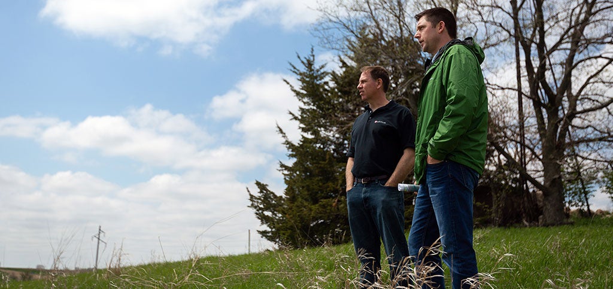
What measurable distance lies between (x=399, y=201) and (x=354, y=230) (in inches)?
18.5

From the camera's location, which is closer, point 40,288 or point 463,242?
point 463,242

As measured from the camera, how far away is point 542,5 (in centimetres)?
1335

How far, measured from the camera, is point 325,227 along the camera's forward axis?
15453 millimetres

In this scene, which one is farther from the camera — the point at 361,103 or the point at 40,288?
the point at 361,103

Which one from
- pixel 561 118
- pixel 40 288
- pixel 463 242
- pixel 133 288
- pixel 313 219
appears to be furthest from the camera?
pixel 313 219

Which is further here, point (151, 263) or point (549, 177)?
point (549, 177)

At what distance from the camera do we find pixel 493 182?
13.8 meters

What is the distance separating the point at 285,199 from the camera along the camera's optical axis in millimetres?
16781

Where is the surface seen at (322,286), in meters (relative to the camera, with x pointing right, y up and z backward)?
(0.13, -1.12, -3.78)

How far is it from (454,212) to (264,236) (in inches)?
577

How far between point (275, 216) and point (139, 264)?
298 inches

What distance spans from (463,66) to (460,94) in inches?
7.8

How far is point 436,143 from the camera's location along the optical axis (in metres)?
2.79

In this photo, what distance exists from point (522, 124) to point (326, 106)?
20.8 feet

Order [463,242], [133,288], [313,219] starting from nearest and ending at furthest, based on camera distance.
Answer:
[463,242] < [133,288] < [313,219]

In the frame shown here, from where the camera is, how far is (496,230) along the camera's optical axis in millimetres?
11438

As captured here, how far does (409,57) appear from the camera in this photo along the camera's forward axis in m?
13.4

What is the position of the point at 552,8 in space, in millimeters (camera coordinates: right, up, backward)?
(6648, 3676, -12969)

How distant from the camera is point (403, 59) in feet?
44.1

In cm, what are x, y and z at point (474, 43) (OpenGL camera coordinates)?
(109, 65, -312)

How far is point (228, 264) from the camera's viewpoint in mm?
6926

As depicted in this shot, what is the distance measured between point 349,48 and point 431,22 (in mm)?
11551
